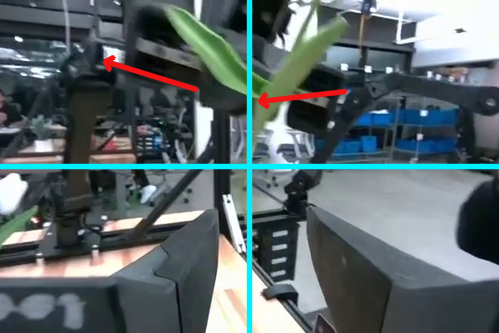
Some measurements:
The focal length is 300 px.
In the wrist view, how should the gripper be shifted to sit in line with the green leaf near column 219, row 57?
The offset is 2.0 centimeters to the left and 5.7 centimeters up.

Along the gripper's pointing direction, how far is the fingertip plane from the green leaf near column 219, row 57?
7.0 centimeters.

